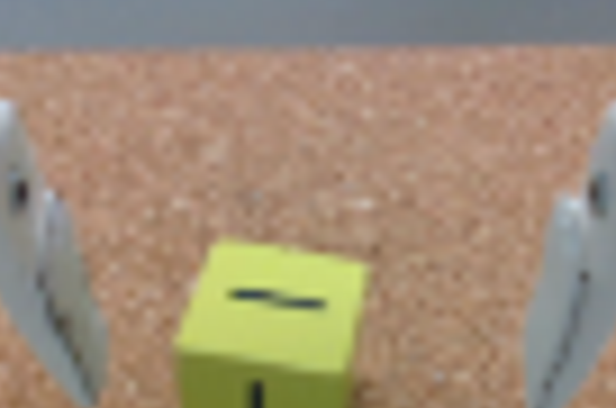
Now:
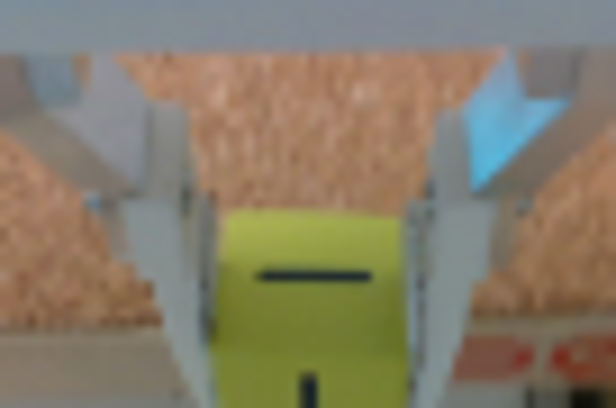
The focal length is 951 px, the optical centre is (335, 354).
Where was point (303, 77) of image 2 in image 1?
[140, 260]
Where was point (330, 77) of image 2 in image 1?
[168, 266]
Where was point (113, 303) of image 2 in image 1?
out of view
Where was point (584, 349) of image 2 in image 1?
out of view
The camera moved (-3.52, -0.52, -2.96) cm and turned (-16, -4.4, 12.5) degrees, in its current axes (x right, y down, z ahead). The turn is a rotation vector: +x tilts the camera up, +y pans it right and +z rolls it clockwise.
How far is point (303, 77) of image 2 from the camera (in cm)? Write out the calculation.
Same point in image 1: (140, 260)
Lens distortion: small
Corrected for the turn = (140, 260) rotated by (16, 4.4, -12.5) degrees = (159, 22)
Disparity in x = 159 - 303 = -144 px
Pixels from centre = 159 - 335 = -176 px
Depth = (focal length * move right - pixels from centre * move ahead) / disparity = (951 * (-3.52) - (-176) * (-2.96)) / (-144) = (-3347.52 - 520.96) / (-144) = -3868.48 / (-144) = 26.9 cm
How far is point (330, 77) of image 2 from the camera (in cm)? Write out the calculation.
Same point in image 1: (168, 266)
Lens distortion: small
Corrected for the turn = (168, 266) rotated by (16, 4.4, -12.5) degrees = (189, 22)
Disparity in x = 189 - 330 = -141 px
Pixels from centre = 189 - 335 = -146 px
Depth = (focal length * move right - pixels from centre * move ahead) / disparity = (951 * (-3.52) - (-146) * (-2.96)) / (-141) = (-3347.52 - 432.16) / (-141) = -3779.68 / (-141) = 26.8 cm
